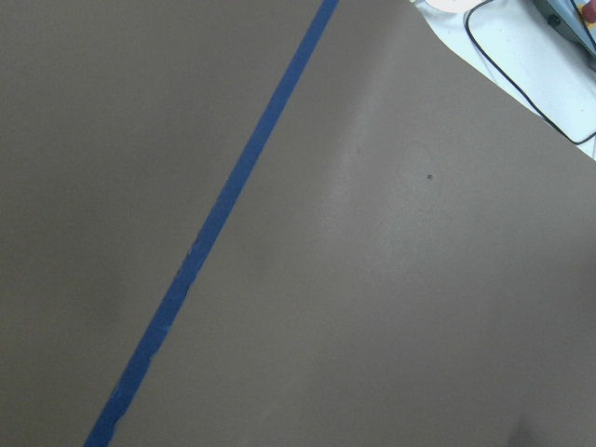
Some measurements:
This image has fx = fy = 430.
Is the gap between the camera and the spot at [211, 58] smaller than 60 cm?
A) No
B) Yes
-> B) Yes
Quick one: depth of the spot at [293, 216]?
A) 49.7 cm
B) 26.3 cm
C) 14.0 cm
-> B) 26.3 cm
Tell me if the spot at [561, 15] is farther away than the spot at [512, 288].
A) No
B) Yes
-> B) Yes
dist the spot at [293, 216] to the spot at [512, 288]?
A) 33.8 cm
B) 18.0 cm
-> B) 18.0 cm
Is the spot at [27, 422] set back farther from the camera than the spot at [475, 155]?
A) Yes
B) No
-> B) No
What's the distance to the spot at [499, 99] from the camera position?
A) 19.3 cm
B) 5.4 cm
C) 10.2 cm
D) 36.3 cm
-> D) 36.3 cm
